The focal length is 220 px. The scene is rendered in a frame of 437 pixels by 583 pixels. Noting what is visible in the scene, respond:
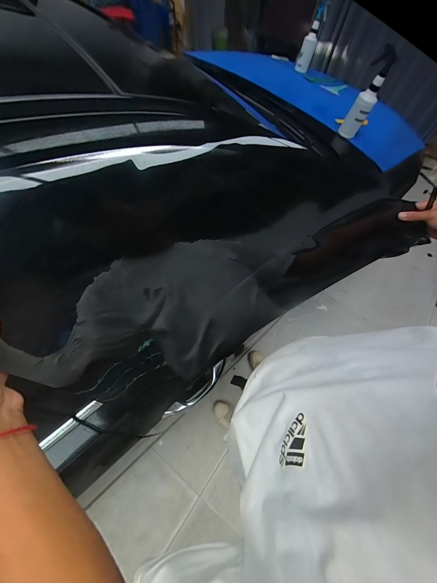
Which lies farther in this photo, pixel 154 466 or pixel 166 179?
pixel 154 466

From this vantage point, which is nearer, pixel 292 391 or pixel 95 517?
pixel 292 391

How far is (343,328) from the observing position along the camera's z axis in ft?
5.584

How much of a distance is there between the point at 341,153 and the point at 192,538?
6.366 feet

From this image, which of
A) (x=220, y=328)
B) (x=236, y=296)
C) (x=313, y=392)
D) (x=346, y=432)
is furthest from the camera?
(x=236, y=296)

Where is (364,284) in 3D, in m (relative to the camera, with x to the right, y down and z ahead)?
(1.101, -0.052, 1.654)

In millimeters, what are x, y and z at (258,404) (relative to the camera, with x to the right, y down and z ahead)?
(58, 162, 316)

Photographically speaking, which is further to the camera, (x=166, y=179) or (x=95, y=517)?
(x=95, y=517)

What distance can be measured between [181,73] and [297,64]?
990 mm

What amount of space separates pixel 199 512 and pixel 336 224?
149.4cm

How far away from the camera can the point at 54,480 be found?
25.4 cm

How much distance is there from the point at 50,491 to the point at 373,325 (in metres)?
2.017

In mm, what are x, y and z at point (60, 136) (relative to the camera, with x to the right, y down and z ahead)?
(-209, -206, 291)

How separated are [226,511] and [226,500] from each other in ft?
0.141

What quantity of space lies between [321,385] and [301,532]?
0.124 meters

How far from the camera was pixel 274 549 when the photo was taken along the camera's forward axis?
7.12 inches

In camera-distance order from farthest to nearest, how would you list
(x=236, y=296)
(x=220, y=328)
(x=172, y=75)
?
(x=172, y=75) > (x=236, y=296) > (x=220, y=328)

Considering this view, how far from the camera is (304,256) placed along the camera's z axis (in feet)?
2.986

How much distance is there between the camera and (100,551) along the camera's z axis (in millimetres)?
246

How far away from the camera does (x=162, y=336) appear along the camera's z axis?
63.2 cm

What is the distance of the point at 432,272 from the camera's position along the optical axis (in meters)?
1.584

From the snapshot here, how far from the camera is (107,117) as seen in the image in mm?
320

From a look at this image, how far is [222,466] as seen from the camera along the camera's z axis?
122.5 centimetres
